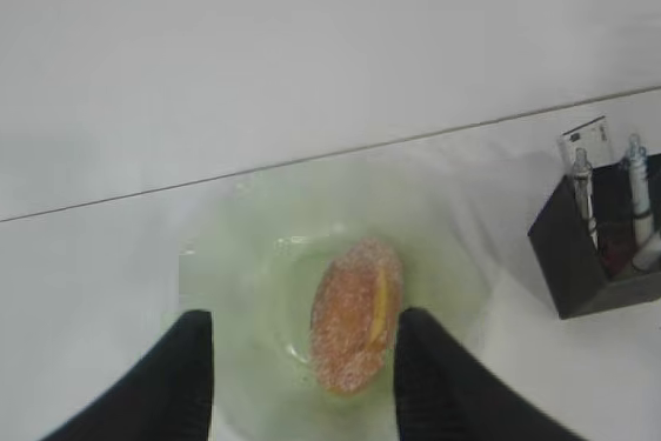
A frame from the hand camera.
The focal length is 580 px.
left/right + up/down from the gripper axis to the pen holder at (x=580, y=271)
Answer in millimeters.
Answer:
It's 179 millimeters to the right and 103 millimeters down.
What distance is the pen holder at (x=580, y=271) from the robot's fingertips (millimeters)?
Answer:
About 307 millimeters from the pen holder at (x=580, y=271).
